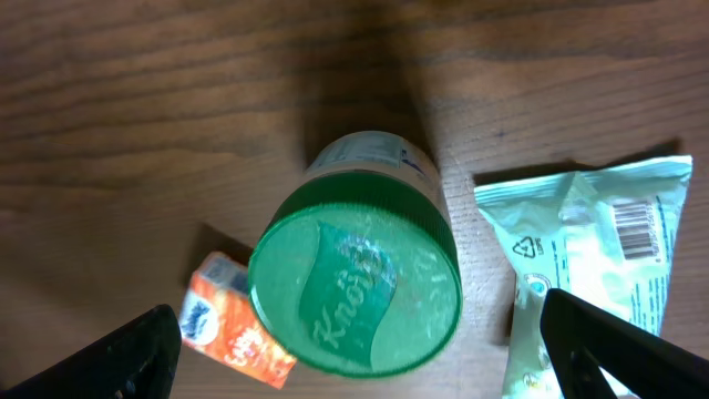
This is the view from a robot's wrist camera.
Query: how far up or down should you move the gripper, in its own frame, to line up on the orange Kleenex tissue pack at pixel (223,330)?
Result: In the tool frame, the vertical correction needed to align with the orange Kleenex tissue pack at pixel (223,330) is 78 millimetres down.
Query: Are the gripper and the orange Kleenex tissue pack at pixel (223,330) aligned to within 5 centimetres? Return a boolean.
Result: false
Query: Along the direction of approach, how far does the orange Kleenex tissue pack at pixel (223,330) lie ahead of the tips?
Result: Projected onto the approach axis, the distance from the fingertips to the orange Kleenex tissue pack at pixel (223,330) comes to 78 millimetres.
